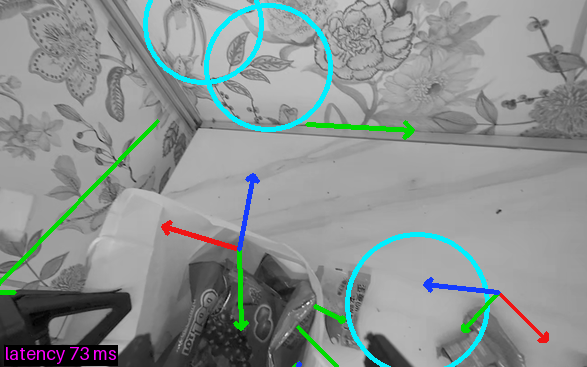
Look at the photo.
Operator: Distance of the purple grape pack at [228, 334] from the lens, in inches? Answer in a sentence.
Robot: Looking through the camera, the purple grape pack at [228, 334] is about 12.1 inches away.
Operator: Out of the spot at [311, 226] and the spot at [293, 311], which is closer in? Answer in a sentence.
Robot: Out of the spot at [311, 226] and the spot at [293, 311], closest to the camera is the spot at [293, 311].
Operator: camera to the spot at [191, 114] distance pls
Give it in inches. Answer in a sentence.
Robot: Seen from the camera, the spot at [191, 114] lies at a depth of 30.2 inches.
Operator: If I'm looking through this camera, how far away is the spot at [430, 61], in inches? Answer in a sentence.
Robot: From the look of it, the spot at [430, 61] is 19.5 inches from the camera.
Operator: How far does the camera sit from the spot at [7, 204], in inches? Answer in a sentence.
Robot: In this image, the depth of the spot at [7, 204] is roughly 6.7 inches.
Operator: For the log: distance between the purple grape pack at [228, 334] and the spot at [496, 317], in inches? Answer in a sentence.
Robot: The spot at [496, 317] lies at a distance from the purple grape pack at [228, 334] of about 12.6 inches.
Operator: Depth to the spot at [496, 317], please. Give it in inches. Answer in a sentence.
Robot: The spot at [496, 317] has a depth from the camera of 15.7 inches.
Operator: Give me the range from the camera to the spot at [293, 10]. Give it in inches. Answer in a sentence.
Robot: The camera sees the spot at [293, 10] at a depth of 19.2 inches.
